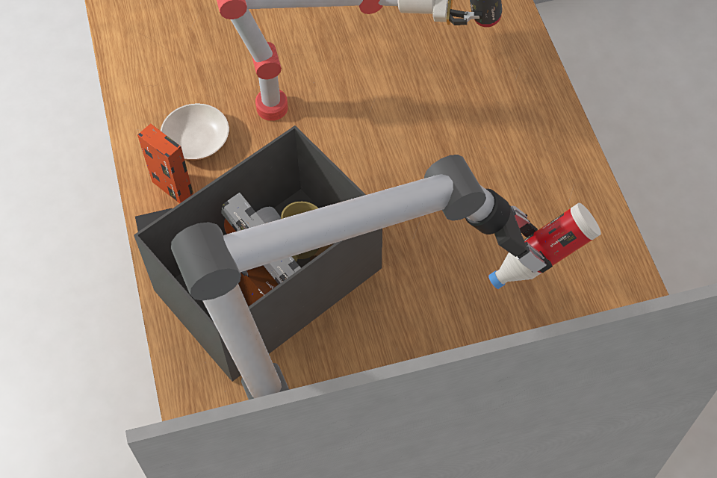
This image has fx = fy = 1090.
In camera coordinates, the bottle at (551, 243) has a depth of 1.85 metres.
The depth of the bowl at (196, 130) is 2.39 metres.
The z-distance from the camera to the box at (165, 163) is 2.18 metres.
The surface at (373, 191) and the surface at (586, 78) differ in depth, and the closer of them is the surface at (373, 191).
Measured in 3D, the distance from the bottle at (551, 243) to the box at (165, 163) is 0.80 metres.
Along the camera's viewing axis, the jar at (488, 11) is 2.27 metres out.
The surface at (266, 290) is at a depth of 2.06 metres.
